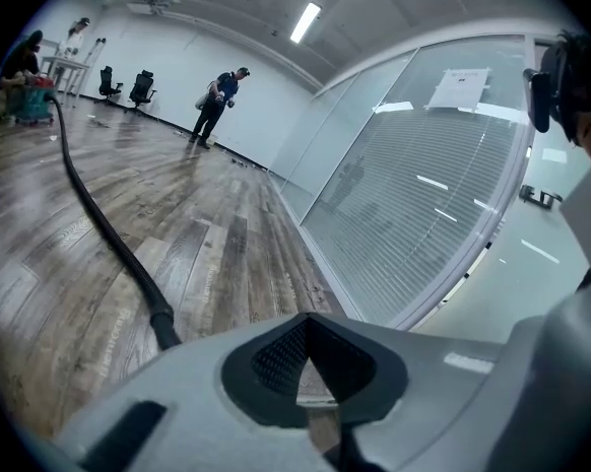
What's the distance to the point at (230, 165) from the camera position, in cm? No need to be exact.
229
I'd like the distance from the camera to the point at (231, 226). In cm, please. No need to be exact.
82
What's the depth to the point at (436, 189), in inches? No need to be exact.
21
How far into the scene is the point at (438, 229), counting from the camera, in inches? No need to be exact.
19
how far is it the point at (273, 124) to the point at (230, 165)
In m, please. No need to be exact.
2.40
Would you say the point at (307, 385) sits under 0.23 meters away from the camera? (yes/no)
No.
